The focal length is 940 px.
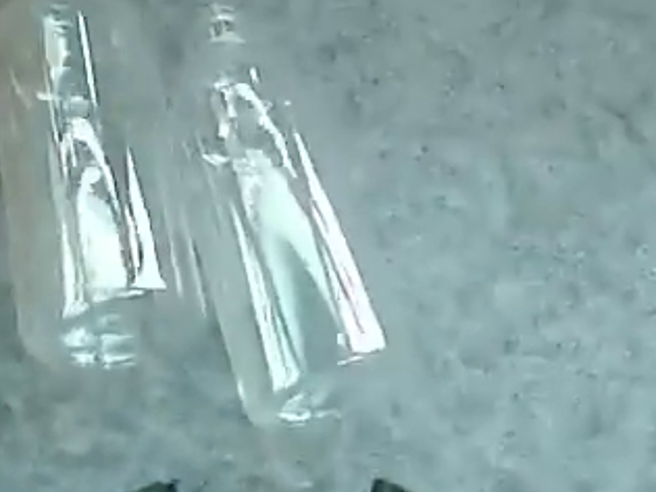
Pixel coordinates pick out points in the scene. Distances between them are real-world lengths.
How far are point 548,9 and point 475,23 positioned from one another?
2.9 centimetres

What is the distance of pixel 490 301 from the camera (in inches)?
10.38

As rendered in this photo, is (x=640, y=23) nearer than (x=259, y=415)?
No

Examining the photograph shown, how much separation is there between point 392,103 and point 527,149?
0.044 meters

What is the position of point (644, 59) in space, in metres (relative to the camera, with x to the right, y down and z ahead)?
(0.104, -0.061, 0.327)

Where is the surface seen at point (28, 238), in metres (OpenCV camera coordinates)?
(-0.075, -0.002, 0.232)

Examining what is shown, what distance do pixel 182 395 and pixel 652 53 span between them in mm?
204

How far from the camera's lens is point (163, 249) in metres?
0.241

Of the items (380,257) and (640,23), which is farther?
(640,23)

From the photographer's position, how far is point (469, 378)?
251 mm

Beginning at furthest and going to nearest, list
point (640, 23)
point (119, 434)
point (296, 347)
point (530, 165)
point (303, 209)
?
1. point (640, 23)
2. point (530, 165)
3. point (303, 209)
4. point (296, 347)
5. point (119, 434)

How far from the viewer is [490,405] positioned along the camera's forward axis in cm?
24.9

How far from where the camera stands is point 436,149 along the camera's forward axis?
283 millimetres

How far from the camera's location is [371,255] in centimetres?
25.9

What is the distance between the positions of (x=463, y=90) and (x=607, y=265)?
0.224 ft

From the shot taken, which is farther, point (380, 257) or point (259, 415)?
point (380, 257)

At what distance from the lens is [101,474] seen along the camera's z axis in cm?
21.0

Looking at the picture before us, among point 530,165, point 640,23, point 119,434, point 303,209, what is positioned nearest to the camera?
point 119,434

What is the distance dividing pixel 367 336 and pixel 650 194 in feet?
0.361

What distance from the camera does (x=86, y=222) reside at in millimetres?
239

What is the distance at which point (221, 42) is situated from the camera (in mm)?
279

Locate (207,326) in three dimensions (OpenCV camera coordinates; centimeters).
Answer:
(-3.0, 2.0, 23.5)
